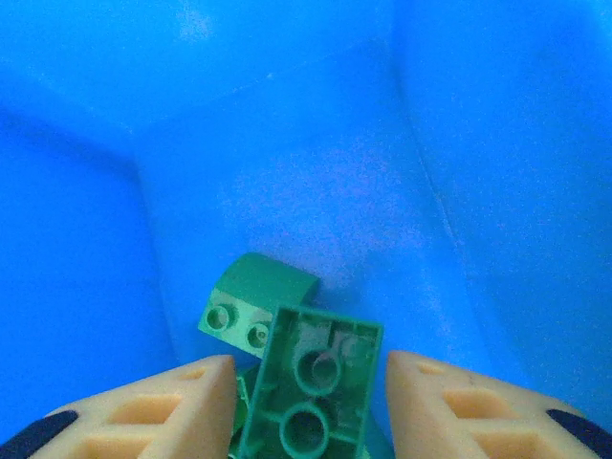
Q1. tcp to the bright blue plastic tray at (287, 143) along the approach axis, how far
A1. Around 9 cm

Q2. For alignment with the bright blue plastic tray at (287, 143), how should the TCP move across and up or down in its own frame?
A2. 1 cm left, 4 cm up

